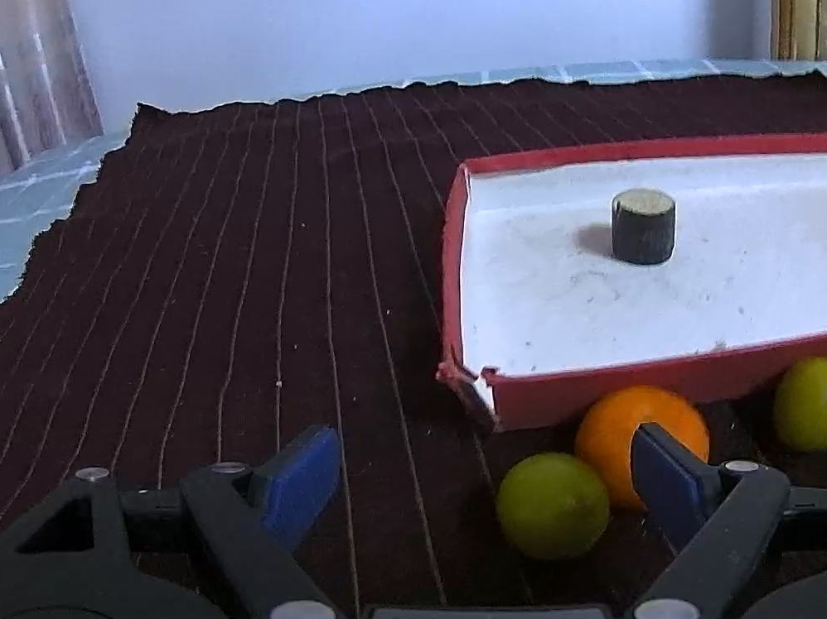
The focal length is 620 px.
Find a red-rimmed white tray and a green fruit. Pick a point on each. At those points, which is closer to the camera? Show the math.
Red-rimmed white tray: at (803, 237), depth ≈ 31.7 cm
Green fruit: at (554, 502), depth ≈ 16.6 cm
Depths: 16.6 < 31.7
Closer: green fruit
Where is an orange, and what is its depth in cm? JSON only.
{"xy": [609, 424], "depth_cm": 18.6}
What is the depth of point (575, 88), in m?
0.583
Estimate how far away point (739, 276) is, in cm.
29.4
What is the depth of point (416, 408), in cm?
24.0
